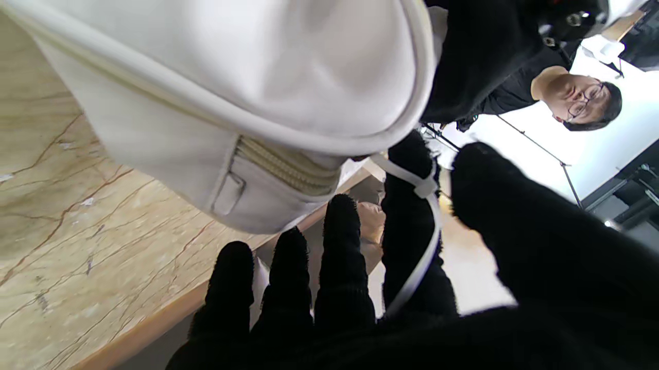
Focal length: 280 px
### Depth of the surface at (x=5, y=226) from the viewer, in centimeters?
17.8 cm

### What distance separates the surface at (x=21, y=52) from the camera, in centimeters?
13.2 cm

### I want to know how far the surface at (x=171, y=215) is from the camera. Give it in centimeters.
30.2 cm

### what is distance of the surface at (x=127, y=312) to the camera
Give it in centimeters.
36.4 cm

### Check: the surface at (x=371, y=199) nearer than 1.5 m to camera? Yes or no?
yes

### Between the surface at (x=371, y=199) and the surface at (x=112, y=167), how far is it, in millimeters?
769 mm

